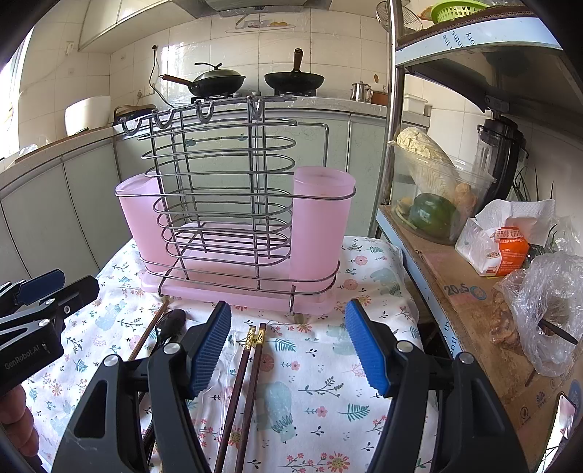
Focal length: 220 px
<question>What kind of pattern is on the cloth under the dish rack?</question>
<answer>Floral</answer>
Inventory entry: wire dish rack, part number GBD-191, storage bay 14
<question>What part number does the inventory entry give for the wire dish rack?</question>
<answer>The part number is GBD-191.</answer>
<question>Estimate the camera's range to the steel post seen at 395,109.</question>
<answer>38.4 centimetres</answer>
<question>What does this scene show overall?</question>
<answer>This is a kitchen with a wire dish rack and pink plastic holders standing on a cloth-covered surface, with several long thin sticks lying in front. Dark pans sit on the counter behind, and a shelf on the right holds a clear bowl and some plastic bags. Black gripper fingers reach in from the bottom and left edges.</answer>
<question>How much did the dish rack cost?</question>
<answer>The photo can't show what the dish rack cost.</answer>
